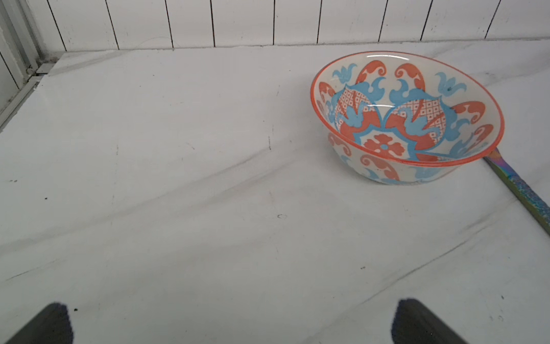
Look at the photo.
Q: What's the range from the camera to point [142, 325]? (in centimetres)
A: 19.8
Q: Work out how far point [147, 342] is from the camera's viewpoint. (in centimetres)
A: 19.3
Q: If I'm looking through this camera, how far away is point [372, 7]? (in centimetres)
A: 41.5
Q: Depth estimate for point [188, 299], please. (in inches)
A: 8.2
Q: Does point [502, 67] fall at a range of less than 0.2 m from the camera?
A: no
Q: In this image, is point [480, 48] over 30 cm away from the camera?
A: yes
